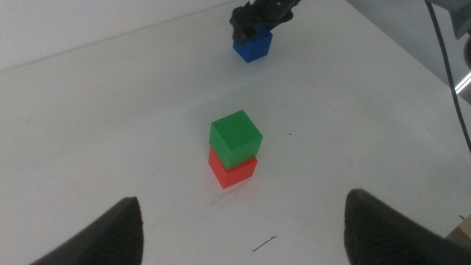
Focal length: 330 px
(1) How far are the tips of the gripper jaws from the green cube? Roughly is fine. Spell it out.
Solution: Thirty-two centimetres.
